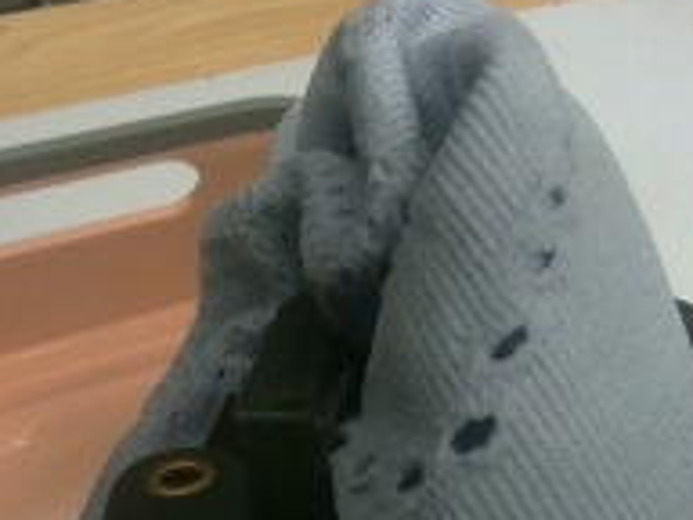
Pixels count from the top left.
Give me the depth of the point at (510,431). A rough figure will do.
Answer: Roughly 7 centimeters.
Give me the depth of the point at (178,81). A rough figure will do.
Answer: Roughly 41 centimeters.
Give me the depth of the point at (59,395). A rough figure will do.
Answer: Roughly 28 centimeters.
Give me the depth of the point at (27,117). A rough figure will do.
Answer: Roughly 36 centimeters.
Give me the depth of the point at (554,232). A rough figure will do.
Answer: Roughly 7 centimeters.
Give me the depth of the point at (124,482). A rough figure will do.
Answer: Roughly 7 centimeters.
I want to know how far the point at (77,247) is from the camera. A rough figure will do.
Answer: Roughly 27 centimeters.
